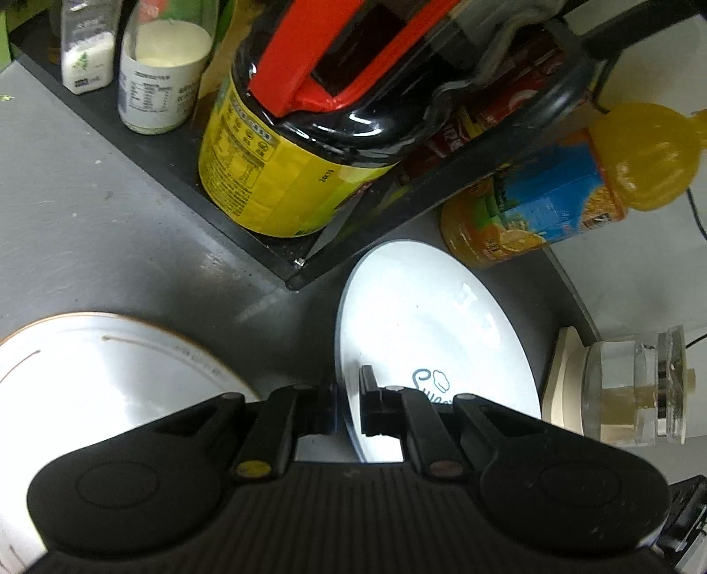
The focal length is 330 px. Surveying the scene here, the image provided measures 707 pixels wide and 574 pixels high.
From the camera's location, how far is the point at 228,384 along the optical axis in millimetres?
147

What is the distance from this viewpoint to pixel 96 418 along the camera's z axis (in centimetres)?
12.3

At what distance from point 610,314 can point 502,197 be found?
0.303m

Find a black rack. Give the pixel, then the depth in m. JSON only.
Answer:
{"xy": [283, 261], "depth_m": 0.184}

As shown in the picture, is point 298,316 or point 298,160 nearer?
point 298,160

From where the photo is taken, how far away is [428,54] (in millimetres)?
89

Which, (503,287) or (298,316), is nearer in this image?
(298,316)

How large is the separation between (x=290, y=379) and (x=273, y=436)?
0.126 m

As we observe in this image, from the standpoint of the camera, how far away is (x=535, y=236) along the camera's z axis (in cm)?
23.3

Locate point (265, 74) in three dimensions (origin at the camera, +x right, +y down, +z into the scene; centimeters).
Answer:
(-2.9, -7.5, 9.3)

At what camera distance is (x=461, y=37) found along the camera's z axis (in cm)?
8.1

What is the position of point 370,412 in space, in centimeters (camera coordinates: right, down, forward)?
(0.7, 3.9, 10.3)

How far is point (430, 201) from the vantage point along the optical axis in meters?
0.105

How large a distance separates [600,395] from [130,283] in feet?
1.476

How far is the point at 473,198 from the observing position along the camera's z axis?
0.260m

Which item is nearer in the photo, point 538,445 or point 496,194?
point 538,445

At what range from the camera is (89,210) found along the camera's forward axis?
5.80 inches

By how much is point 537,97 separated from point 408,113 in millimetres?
54
